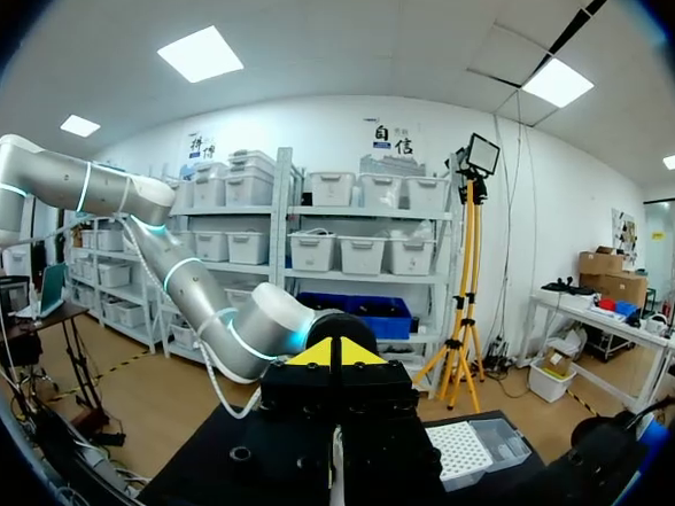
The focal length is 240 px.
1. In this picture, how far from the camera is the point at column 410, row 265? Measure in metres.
1.466 m.
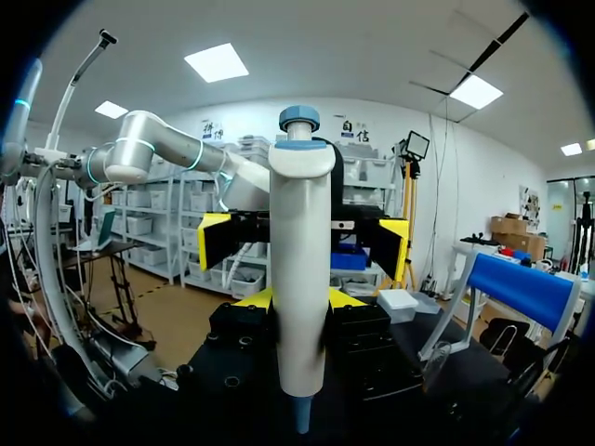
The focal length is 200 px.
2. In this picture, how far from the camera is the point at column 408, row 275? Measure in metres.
2.192 m.
